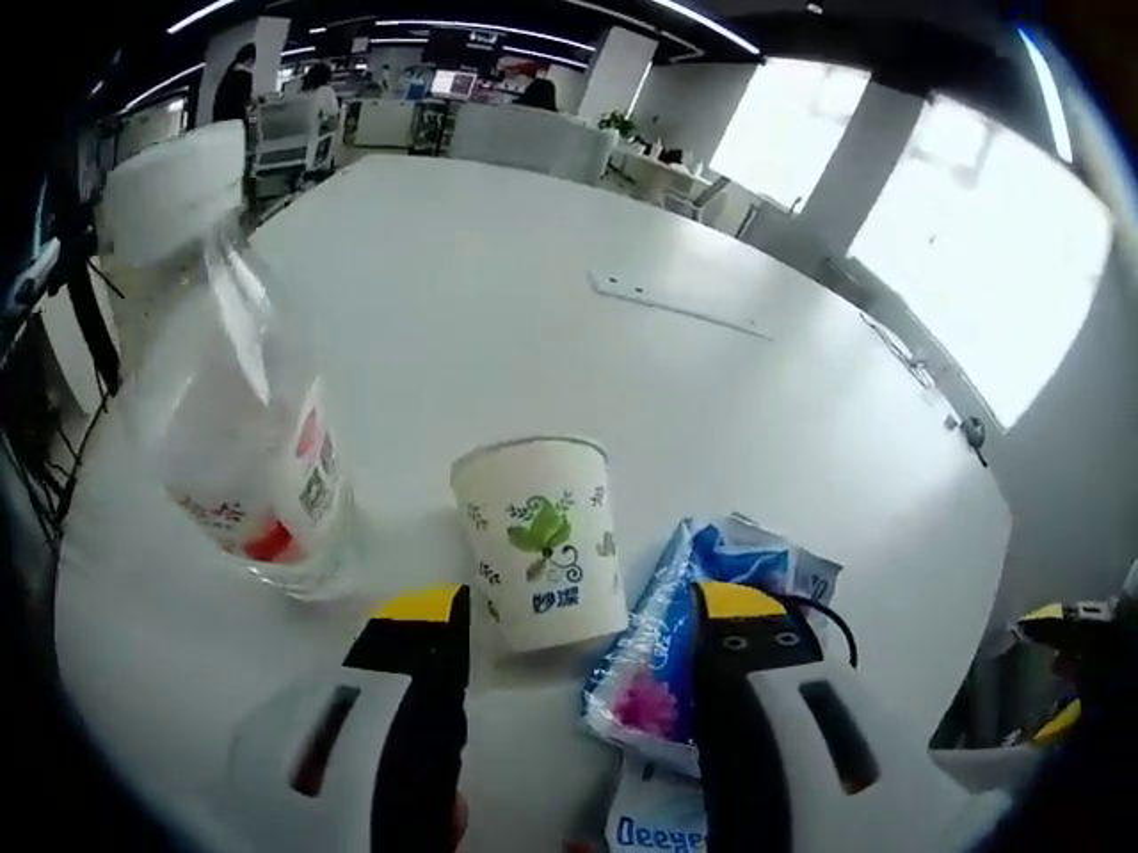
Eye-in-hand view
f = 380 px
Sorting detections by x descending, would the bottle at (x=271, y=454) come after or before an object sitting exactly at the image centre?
after
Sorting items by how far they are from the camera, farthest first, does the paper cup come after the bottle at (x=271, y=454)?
no
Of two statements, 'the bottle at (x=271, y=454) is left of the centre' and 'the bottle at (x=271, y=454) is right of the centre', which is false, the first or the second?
the second
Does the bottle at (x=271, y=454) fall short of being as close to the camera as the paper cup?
no
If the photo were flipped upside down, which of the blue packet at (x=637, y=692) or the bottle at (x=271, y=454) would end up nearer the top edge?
the blue packet
